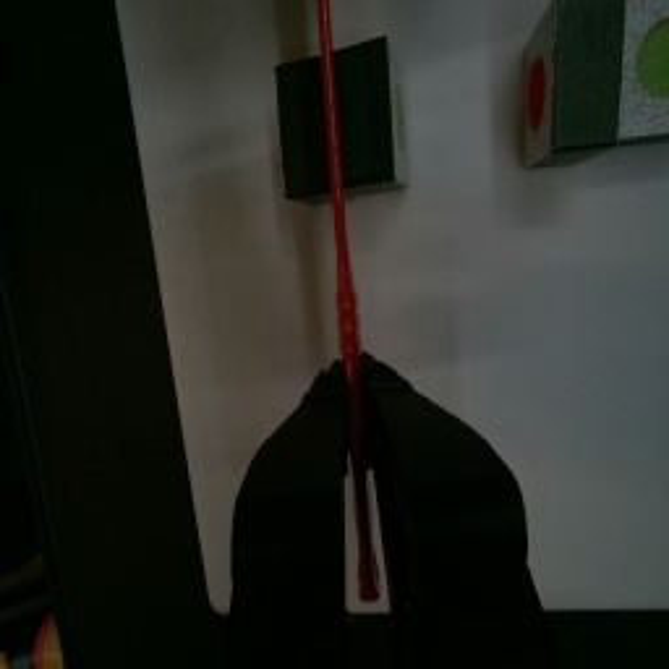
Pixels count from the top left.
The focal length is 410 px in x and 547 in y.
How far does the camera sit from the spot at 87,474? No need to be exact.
23 centimeters
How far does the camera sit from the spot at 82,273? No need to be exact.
22 centimeters
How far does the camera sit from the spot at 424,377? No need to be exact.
19 centimeters
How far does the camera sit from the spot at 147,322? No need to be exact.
21 centimeters
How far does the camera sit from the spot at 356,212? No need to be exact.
19 centimeters
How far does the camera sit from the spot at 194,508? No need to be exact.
22 centimeters
